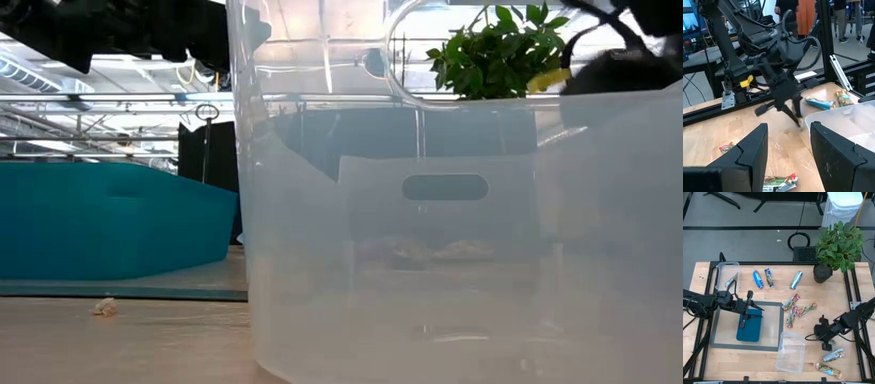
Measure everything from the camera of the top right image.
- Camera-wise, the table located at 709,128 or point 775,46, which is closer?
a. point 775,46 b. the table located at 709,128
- a. point 775,46
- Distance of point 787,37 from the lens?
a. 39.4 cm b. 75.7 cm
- a. 39.4 cm
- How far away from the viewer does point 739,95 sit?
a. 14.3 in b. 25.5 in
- b. 25.5 in
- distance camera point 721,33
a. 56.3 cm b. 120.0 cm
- a. 56.3 cm
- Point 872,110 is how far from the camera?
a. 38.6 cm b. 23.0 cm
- a. 38.6 cm
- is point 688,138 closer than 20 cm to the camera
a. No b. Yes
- a. No
